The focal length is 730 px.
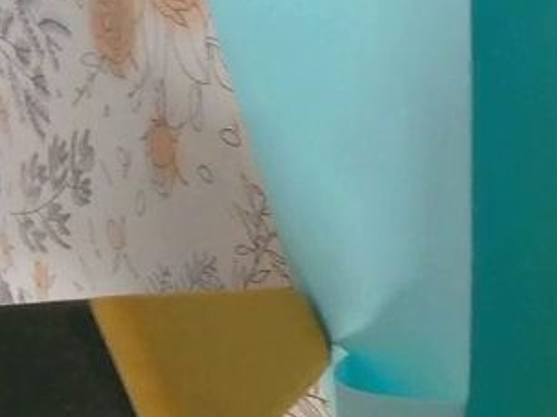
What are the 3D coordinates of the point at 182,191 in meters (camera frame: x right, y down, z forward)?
(-0.022, -0.004, 0.177)

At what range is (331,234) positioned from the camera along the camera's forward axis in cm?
12.8

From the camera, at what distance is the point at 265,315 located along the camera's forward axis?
5.11 inches

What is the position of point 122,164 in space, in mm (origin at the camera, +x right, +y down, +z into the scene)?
(-42, -12, 204)

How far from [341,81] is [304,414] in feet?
0.24

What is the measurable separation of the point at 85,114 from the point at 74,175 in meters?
0.03

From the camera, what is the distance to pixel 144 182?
7.69 inches

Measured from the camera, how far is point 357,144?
0.12 m

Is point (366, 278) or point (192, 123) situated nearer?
point (366, 278)

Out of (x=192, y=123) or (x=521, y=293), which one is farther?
(x=192, y=123)

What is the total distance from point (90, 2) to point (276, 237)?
9.3 cm

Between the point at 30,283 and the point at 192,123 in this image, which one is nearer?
the point at 192,123

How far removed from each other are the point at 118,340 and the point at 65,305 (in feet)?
0.03

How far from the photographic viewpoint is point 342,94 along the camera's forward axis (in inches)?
4.61

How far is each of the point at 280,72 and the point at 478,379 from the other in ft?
0.21

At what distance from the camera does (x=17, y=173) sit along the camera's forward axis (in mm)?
292

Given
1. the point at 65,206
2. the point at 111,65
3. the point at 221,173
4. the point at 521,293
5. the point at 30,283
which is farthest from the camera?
the point at 30,283

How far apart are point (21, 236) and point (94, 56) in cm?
12.8

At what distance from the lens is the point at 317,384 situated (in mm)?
146

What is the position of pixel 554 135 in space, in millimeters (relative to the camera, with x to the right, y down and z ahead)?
(34, -9, 85)

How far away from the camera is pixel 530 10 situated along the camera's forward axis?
0.277 ft

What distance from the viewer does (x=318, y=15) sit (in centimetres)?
11.8

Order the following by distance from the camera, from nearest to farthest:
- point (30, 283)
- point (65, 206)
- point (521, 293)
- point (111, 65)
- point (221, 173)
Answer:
point (521, 293) → point (221, 173) → point (111, 65) → point (65, 206) → point (30, 283)
